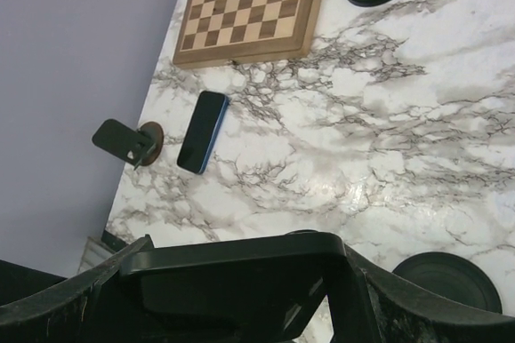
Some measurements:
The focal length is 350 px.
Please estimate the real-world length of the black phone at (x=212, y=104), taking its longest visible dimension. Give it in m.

About 0.144 m

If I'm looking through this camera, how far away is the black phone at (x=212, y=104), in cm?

About 61.4 cm

